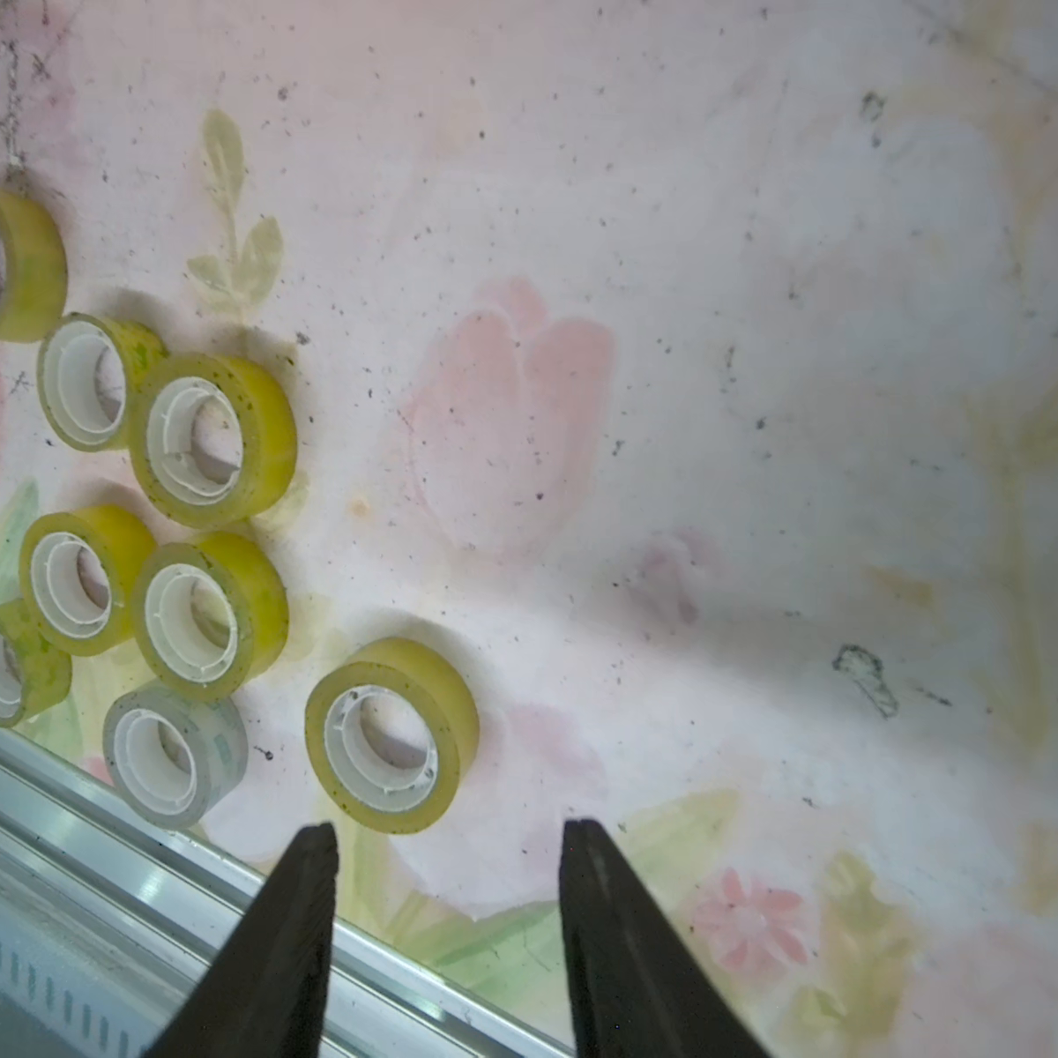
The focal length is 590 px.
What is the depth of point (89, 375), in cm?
19.9
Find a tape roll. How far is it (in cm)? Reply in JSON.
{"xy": [394, 674], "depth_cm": 16.1}
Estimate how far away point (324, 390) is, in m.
0.175
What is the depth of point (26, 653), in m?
0.219
